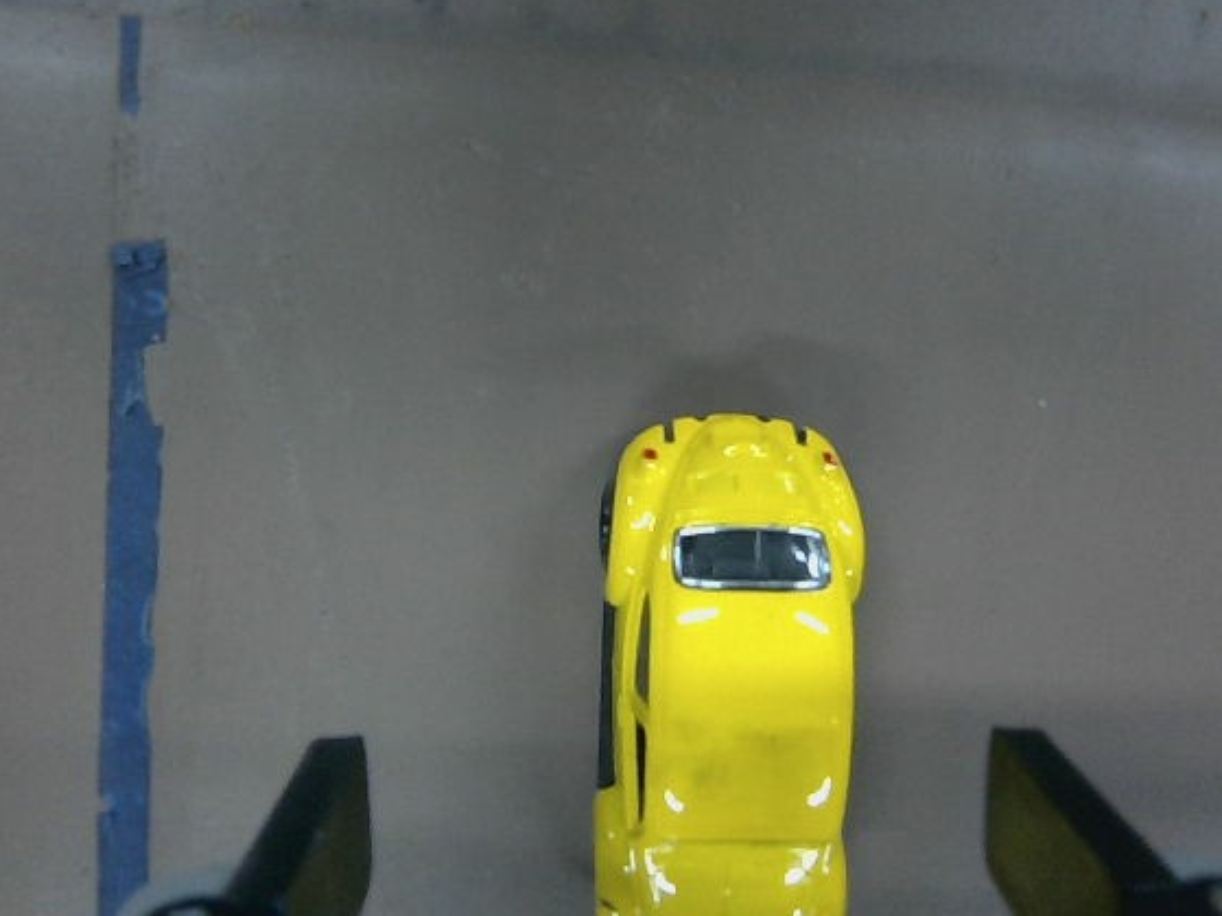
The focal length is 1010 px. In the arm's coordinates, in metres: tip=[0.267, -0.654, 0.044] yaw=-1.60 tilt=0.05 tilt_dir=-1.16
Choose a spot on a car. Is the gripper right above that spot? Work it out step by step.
Car: pixel (731, 532)
Going straight down, the gripper lands at: (668, 744)
Gap right in the picture ≈ 0.012 m
Gap up in the picture ≈ 0.033 m
Picture right, in the arm's axes = (cos(yaw), sin(yaw)) = (cos(-1.60), sin(-1.60)) = (-0.029, -1.000)
Picture up, in the arm's axes = (-sin(yaw), cos(yaw)) = (1.000, -0.029)
Move = gap right × picture right + gap up × picture up = 0.012 × (-0.029, -1.000) + 0.033 × (1.000, -0.029) = (0.033, -0.013) m
New position = tip + move = (0.267, -0.654) + (0.033, -0.013) = (0.300, -0.667) m
Length of the move = √(0.033² + (-0.013)²) = 0.035 m
Lined up (within 0.02 m)? 0.035 ≥ 0.02, so no
